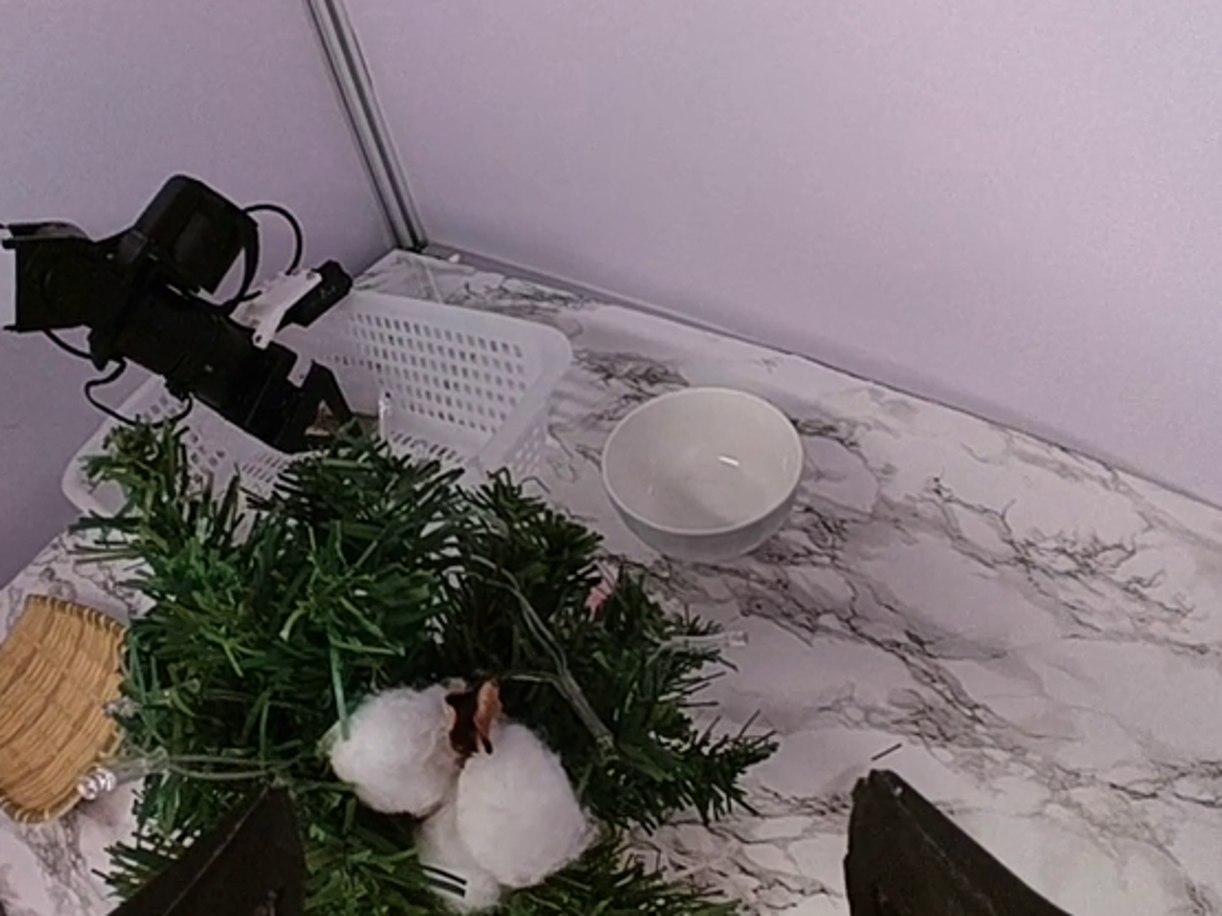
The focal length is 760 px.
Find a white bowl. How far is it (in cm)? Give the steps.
Pixel: (703, 461)
Endpoints: (604, 474), (800, 474)
Size in pixels = 800 - 604 = 196 px
Physical size: about 11.5 cm
Distance from the camera = focal length * physical size / size in pixels = 760 * 11.5 / 196 = 44.6 cm
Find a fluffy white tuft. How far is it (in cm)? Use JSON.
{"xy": [443, 851], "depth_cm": 14.3}
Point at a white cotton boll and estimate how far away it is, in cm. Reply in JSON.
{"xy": [522, 818], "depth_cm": 13.7}
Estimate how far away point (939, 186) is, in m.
0.42
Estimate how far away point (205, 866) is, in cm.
6.8
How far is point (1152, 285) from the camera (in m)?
0.35
